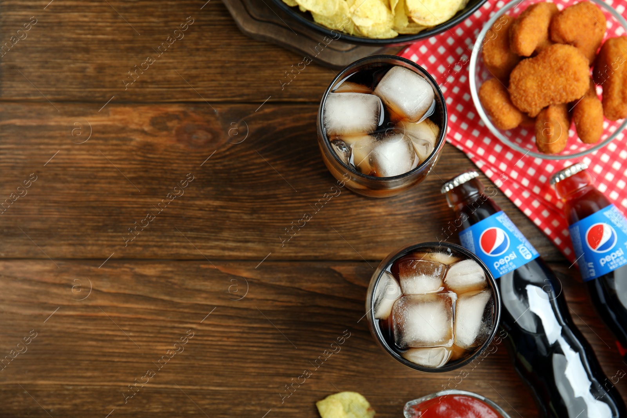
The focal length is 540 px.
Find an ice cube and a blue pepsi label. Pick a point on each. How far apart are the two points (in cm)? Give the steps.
Ice cube: pixel (424, 320), depth ≈ 35.9 cm
Blue pepsi label: pixel (498, 244), depth ≈ 37.9 cm
Difference across the image ≈ 7.4 cm
Depth difference = 37.9 − 35.9 = 2.0 cm
Distance = √(difference across the image² + depth difference²) = √(7.4² + 2.0²) = 7.7 cm
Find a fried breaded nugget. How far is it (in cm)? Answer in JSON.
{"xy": [549, 79], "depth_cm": 37.6}
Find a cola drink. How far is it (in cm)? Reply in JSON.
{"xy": [382, 125], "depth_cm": 37.0}
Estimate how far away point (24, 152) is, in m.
0.431
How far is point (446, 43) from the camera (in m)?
0.415
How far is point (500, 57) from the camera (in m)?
0.391
